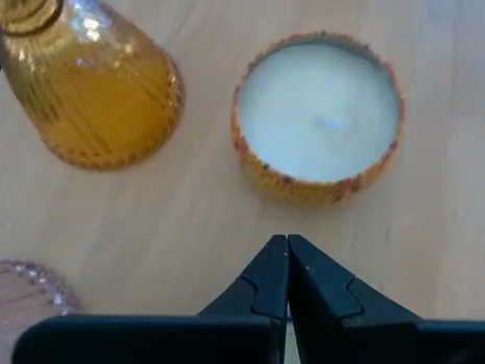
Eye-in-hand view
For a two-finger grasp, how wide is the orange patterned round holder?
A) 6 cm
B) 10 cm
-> A)
